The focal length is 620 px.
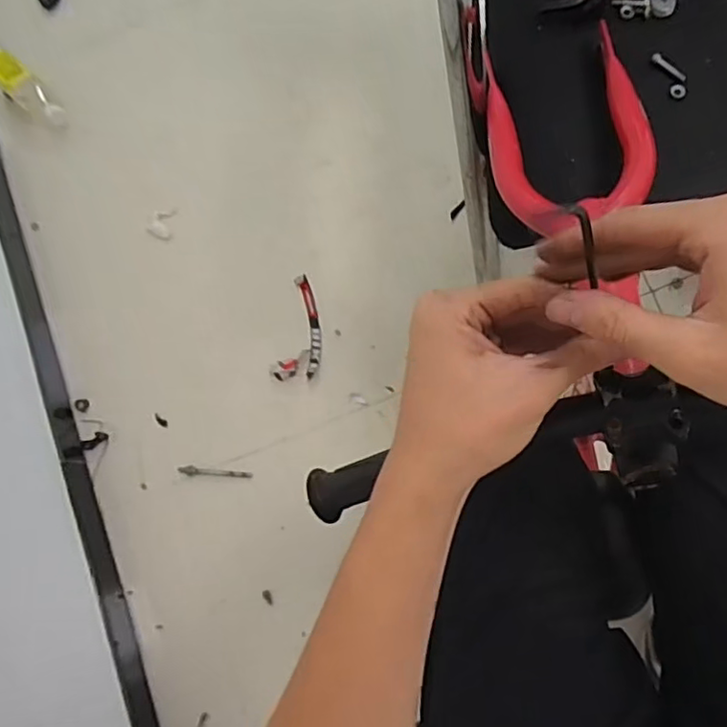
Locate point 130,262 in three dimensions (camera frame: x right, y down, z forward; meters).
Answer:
(-0.356, -0.159, 1.123)

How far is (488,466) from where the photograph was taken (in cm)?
28.1

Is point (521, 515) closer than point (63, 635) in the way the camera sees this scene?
Yes

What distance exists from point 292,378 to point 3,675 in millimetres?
493

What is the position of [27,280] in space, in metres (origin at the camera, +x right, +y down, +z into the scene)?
(-0.512, -0.127, 1.140)

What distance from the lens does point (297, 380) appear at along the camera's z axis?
1008 millimetres

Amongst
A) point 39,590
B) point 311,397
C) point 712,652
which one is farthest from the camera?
point 311,397

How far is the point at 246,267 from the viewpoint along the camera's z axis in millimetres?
1068

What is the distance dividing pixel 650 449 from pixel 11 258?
1081 millimetres

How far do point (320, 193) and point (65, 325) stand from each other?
46.3 cm

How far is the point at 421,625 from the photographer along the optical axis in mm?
276

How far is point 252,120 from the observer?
1.12m

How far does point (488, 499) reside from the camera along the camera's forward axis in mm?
430

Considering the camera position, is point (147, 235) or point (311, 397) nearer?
point (311, 397)

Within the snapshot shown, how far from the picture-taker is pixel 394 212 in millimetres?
1050

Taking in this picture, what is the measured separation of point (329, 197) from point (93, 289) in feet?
1.35

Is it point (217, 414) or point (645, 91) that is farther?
point (217, 414)

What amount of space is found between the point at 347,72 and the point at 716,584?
1.00m

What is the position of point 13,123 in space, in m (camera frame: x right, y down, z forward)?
(-0.557, -0.397, 1.215)

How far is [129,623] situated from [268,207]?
665 mm

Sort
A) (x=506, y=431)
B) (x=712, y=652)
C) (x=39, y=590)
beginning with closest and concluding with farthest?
(x=506, y=431)
(x=712, y=652)
(x=39, y=590)

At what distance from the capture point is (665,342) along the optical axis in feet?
0.73

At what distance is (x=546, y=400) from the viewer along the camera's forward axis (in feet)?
0.90
